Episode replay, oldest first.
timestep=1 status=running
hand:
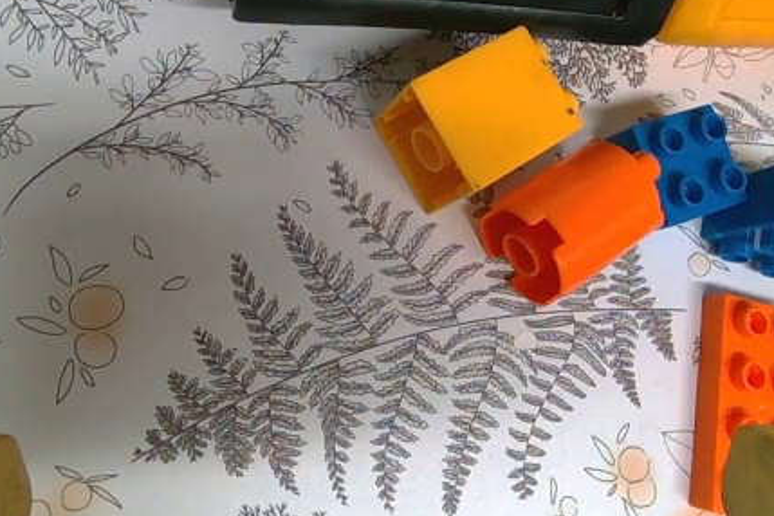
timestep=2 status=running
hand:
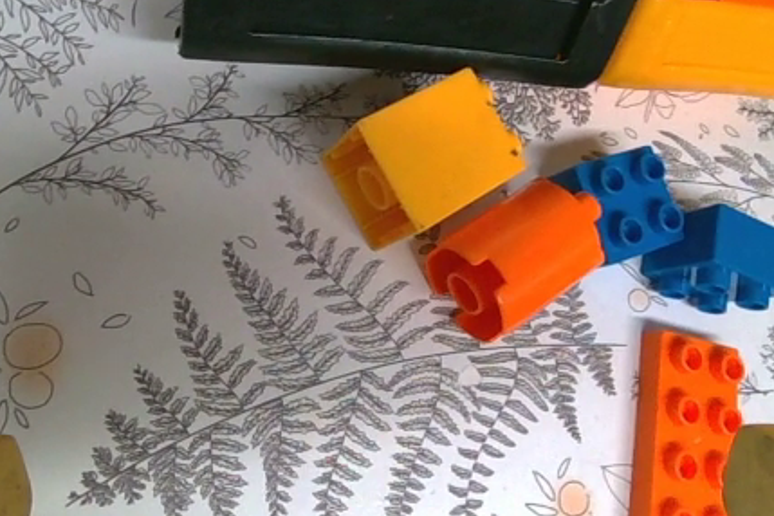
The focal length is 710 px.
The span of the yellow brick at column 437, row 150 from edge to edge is 3.2 centimetres.
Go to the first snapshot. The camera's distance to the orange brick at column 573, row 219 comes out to 17.9 centimetres.
